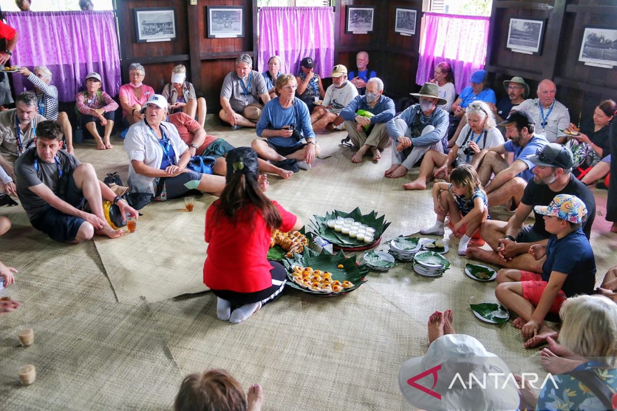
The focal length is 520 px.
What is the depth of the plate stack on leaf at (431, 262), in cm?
397.9
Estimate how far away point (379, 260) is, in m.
4.06
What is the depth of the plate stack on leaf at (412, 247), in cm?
419.1
